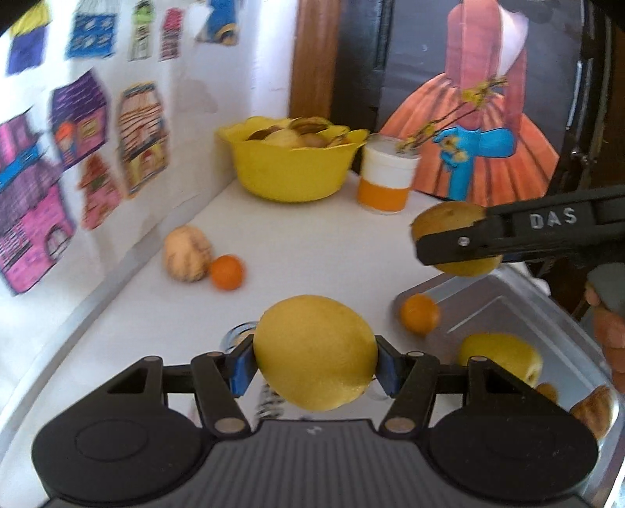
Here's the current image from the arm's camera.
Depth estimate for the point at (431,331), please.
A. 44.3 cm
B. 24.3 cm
B.
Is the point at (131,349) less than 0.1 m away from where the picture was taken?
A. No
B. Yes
A.
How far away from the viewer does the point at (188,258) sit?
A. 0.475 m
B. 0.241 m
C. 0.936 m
B.
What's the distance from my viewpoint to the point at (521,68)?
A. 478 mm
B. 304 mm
A.
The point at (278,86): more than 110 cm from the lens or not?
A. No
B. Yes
A.
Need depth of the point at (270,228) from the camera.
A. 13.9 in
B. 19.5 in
A.
